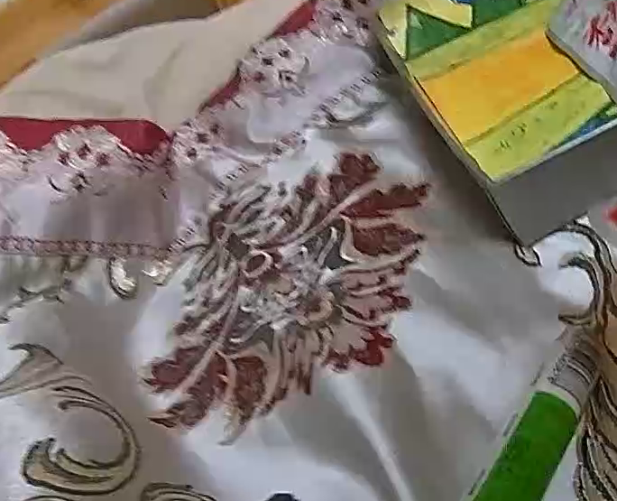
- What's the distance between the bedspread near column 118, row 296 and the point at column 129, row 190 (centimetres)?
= 6.0
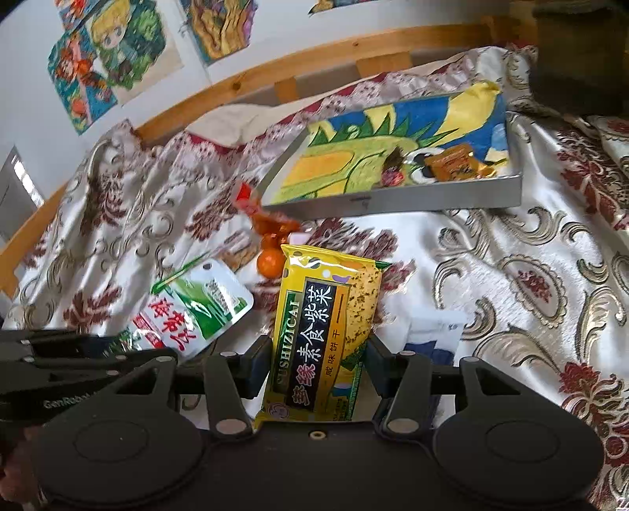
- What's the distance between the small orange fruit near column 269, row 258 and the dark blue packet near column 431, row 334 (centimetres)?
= 19.0
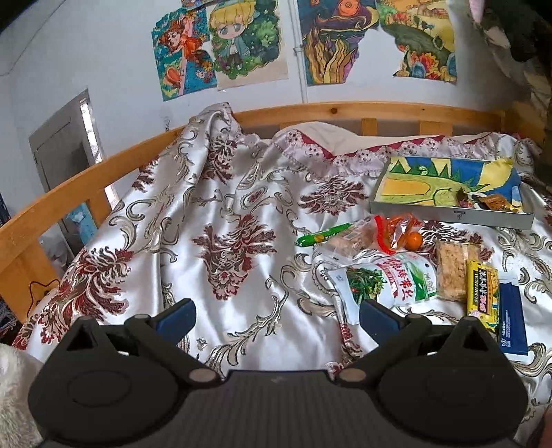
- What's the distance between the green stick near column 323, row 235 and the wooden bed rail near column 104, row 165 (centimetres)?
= 46.7
